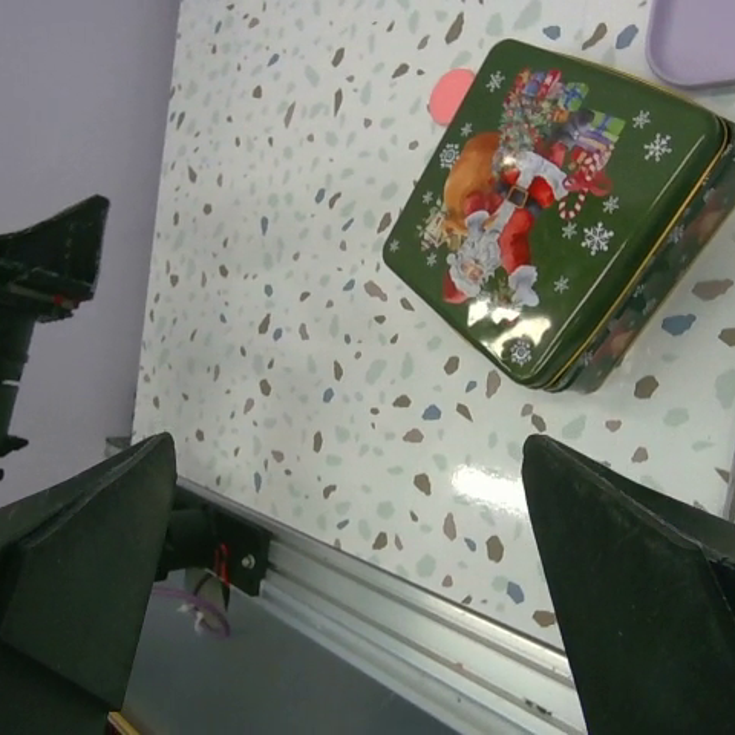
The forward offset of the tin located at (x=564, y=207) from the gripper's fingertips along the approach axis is 21.1 cm.
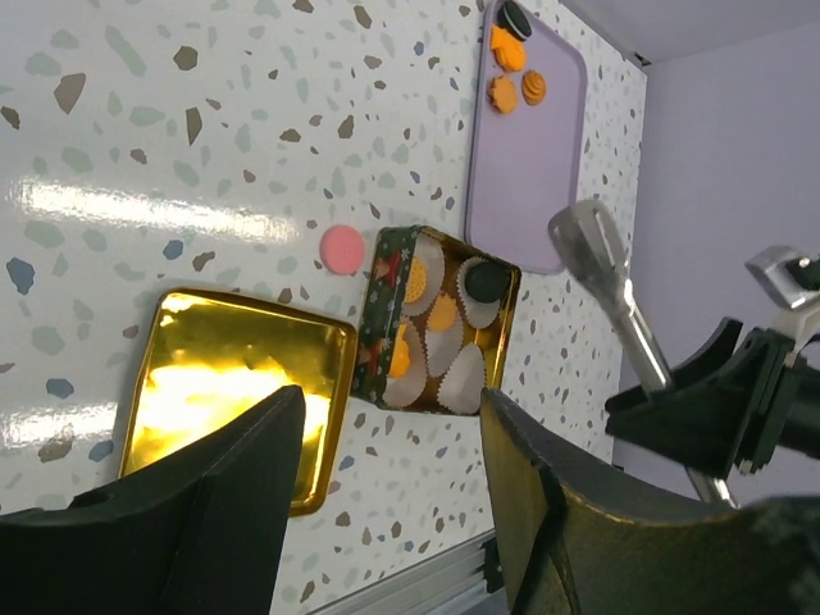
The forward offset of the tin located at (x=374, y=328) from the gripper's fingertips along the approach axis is 21.3 cm.
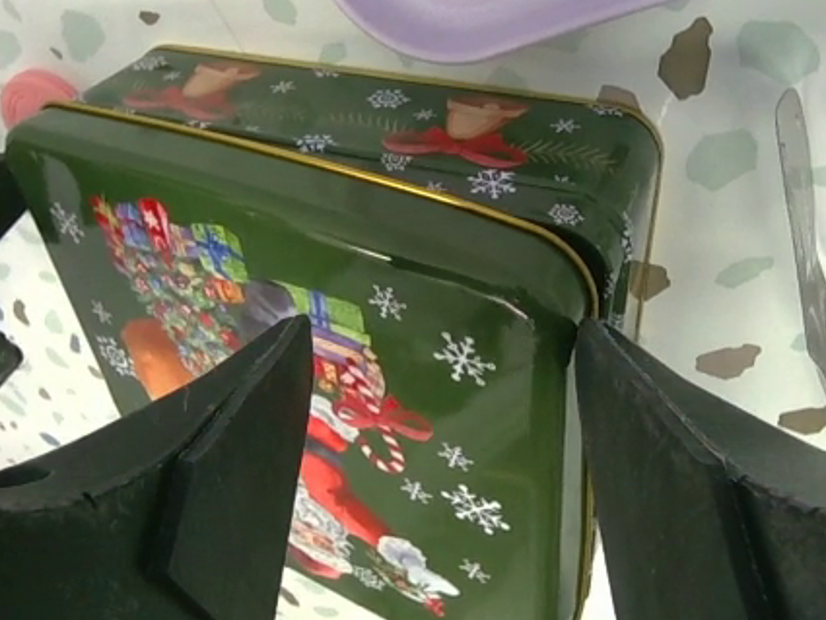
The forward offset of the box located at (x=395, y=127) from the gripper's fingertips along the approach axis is 6.1 cm.
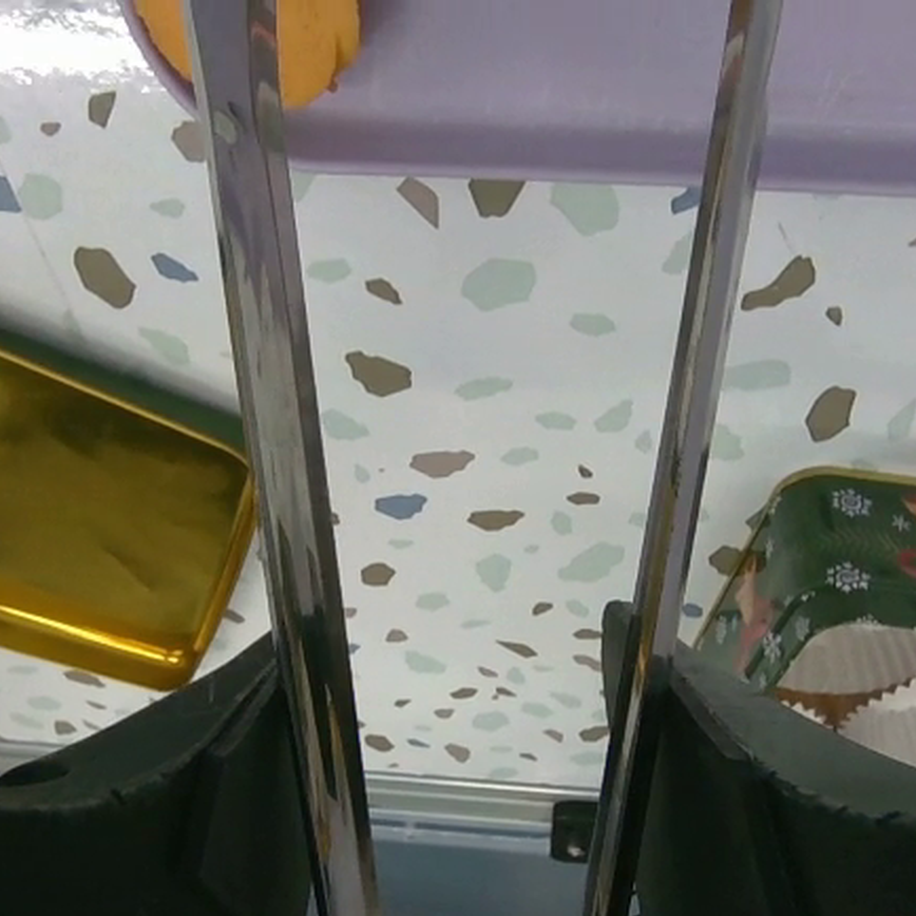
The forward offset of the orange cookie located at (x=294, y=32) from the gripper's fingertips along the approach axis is 8.6 cm.
